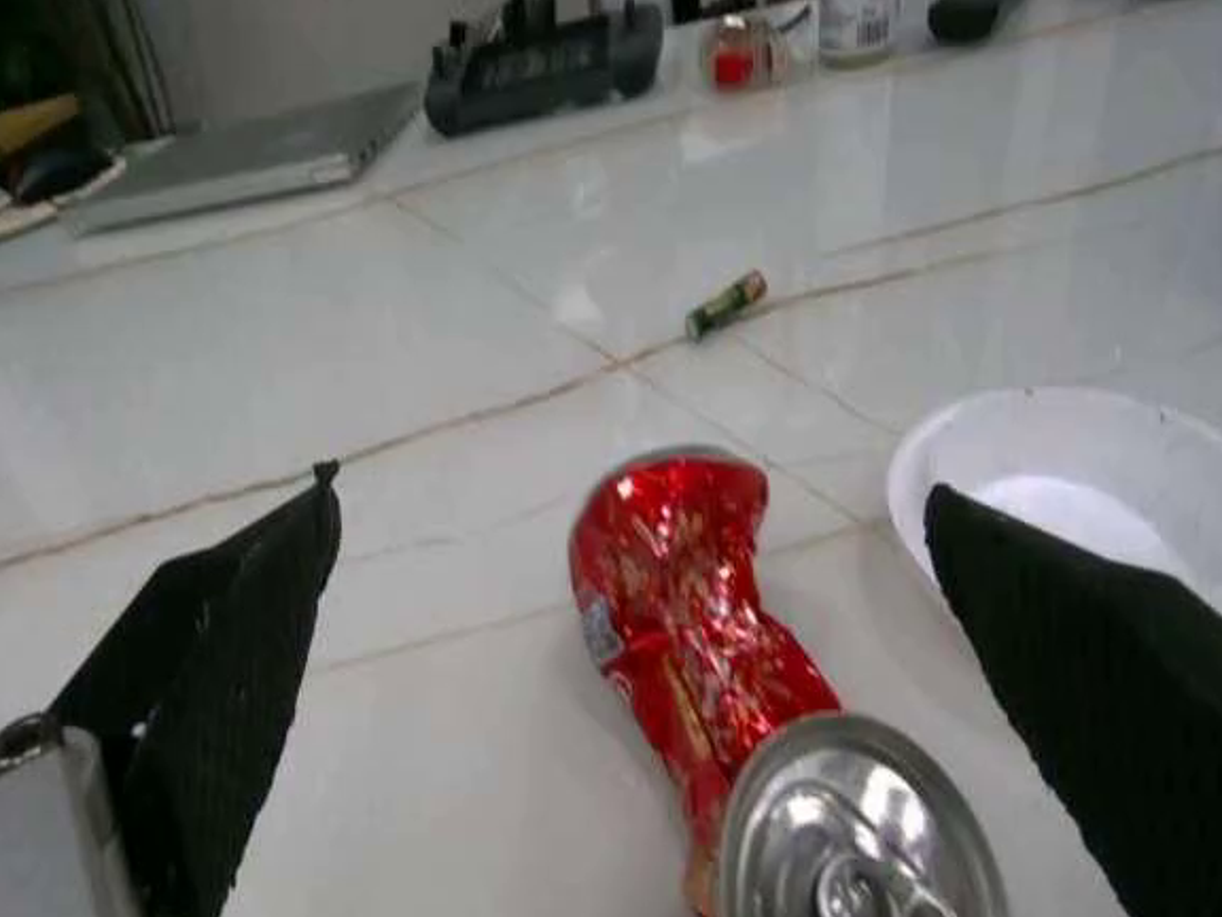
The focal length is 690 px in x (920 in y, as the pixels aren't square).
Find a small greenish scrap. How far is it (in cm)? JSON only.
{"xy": [726, 306], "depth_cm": 31.5}
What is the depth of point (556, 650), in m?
0.218
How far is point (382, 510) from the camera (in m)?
0.281
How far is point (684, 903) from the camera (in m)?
0.162
